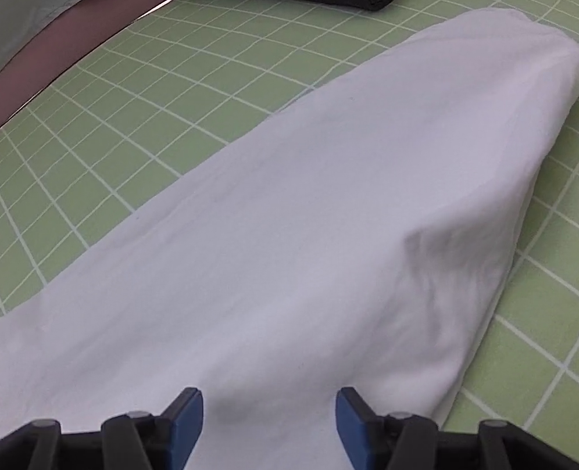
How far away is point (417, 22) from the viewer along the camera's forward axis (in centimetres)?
33.4

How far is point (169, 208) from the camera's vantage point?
24.2cm

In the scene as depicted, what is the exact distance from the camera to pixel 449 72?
23.0cm

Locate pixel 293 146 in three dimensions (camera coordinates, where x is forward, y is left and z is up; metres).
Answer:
(0.245, -0.003, 0.051)

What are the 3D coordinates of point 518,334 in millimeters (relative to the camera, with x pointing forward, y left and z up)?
(172, -104, -42)

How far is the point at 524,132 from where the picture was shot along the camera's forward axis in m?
0.186

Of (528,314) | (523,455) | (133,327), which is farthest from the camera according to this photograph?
(133,327)

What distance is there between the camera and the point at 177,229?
0.762 ft

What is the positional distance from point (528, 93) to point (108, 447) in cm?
24.4

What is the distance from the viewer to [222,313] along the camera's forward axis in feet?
0.632

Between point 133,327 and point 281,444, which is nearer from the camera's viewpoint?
point 281,444

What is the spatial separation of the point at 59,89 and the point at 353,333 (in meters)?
0.442

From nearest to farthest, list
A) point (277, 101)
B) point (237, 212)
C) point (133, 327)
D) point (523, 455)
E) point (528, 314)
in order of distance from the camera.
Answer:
point (523, 455) → point (528, 314) → point (133, 327) → point (237, 212) → point (277, 101)

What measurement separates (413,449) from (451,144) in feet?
0.494

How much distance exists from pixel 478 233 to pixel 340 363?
0.076 metres

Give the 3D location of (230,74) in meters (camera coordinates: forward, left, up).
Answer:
(0.338, 0.047, 0.134)

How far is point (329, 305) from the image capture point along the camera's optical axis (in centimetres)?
15.8

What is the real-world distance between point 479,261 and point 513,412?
0.216 feet

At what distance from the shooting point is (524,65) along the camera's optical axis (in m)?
0.219

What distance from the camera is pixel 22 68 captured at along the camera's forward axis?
1.383 feet

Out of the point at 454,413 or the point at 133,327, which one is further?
the point at 133,327

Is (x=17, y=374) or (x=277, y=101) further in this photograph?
(x=277, y=101)

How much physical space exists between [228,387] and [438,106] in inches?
6.67
